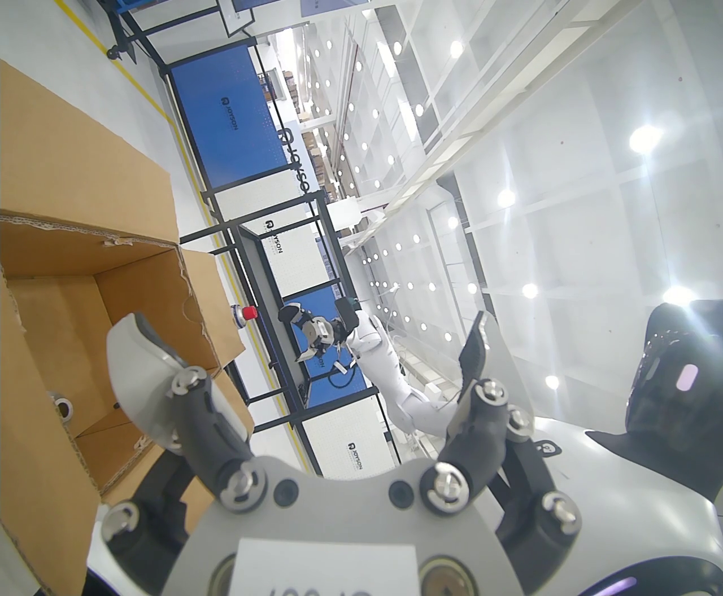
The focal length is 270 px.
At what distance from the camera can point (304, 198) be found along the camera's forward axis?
99.5cm

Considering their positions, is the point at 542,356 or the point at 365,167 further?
the point at 365,167

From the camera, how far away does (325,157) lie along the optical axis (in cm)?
588.0

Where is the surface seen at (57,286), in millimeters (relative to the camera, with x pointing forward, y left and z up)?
(367, 422, 23)

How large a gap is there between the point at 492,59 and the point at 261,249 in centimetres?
396.4

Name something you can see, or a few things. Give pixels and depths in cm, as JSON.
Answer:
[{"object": "high white ceiling", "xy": [565, 169], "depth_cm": 323.9}]

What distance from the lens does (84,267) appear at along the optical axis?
1.233 ft

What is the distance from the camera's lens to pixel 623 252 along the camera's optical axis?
2.837 meters

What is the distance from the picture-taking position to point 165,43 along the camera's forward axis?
2.583 m

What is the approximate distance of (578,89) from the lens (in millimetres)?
2752

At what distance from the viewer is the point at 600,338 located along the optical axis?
10.863 ft

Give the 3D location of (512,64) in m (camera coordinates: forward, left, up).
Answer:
(2.894, -1.927, 2.754)

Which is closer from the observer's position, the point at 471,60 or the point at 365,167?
the point at 471,60

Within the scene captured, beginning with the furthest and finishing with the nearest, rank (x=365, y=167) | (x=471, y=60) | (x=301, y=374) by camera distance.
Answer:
(x=365, y=167), (x=471, y=60), (x=301, y=374)

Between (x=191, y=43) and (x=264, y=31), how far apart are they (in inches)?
32.44

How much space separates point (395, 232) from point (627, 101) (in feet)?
14.133

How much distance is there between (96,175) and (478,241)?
5345 millimetres

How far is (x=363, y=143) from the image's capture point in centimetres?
569.0
